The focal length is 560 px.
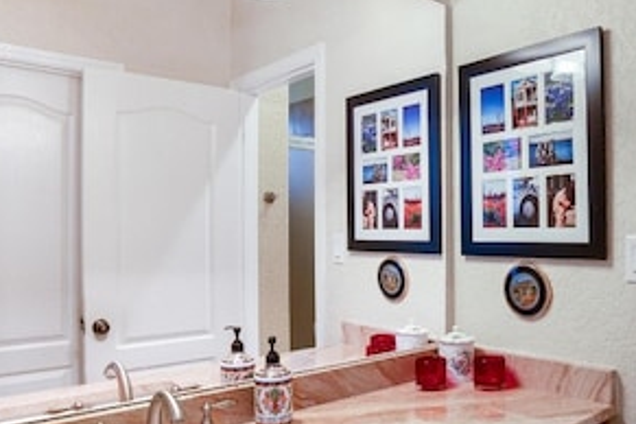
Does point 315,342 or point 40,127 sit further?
point 315,342

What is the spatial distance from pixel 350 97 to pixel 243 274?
25.5 inches

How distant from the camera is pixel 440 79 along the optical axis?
182 cm

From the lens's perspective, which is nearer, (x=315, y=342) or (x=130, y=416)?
(x=130, y=416)

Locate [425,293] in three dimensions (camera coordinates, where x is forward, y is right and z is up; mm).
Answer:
(1815, 366, -271)

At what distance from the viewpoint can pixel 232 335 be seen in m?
1.51

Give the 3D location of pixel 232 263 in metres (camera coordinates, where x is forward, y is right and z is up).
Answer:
(1.54, -0.20, -0.14)

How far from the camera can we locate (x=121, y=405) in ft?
4.21

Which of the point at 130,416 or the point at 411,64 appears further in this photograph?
the point at 411,64

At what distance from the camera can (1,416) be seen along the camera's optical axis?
1.22 metres

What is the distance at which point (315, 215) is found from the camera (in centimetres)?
172

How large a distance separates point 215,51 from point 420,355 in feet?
3.41

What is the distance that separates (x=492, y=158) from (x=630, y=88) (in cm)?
45

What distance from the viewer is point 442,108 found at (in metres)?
1.82

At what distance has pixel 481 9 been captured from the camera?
175 cm

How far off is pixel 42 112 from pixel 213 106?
1.17 ft

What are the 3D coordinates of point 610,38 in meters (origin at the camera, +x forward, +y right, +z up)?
(1.39, 0.78, 0.47)

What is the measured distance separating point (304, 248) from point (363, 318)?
1.00 feet

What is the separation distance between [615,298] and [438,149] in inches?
28.9

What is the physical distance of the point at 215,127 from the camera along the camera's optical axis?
149 centimetres

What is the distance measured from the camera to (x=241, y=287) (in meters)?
1.55
